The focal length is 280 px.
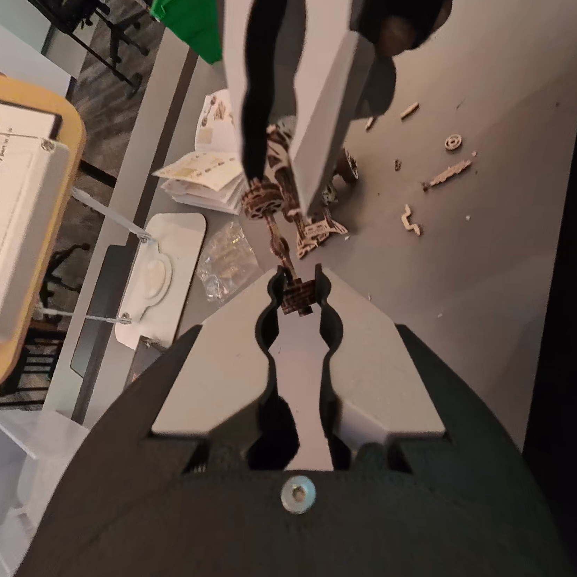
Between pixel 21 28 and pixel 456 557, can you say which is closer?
pixel 456 557

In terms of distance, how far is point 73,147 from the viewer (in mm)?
333

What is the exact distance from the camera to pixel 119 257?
0.56 meters

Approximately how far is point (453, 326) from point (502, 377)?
1.80 inches

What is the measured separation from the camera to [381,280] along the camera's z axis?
25.3 cm

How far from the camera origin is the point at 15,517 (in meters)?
0.51

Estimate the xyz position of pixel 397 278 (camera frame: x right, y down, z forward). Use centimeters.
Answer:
(9.7, -0.8, 24.5)

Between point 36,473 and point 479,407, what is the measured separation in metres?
0.77

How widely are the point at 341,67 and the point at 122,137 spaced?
3161 mm

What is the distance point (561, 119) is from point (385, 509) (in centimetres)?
29.3

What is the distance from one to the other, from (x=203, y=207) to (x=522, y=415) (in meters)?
0.44

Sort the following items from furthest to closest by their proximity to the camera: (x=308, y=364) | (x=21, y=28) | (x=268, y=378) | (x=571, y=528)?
(x=21, y=28) → (x=308, y=364) → (x=571, y=528) → (x=268, y=378)

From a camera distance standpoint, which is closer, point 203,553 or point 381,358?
point 203,553

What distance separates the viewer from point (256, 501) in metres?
0.05

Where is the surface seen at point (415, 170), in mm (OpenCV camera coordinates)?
(118, -108, 260)

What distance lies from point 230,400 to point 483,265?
0.723ft

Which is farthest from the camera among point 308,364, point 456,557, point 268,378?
point 308,364

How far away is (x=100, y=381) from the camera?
487 millimetres

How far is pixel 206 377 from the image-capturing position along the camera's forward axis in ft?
0.25

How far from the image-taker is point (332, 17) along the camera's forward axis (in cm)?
9.4

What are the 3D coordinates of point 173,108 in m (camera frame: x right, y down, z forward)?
(-0.223, -0.351, 0.576)

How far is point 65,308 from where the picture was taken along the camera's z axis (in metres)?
2.38

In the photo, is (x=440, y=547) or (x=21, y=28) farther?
(x=21, y=28)
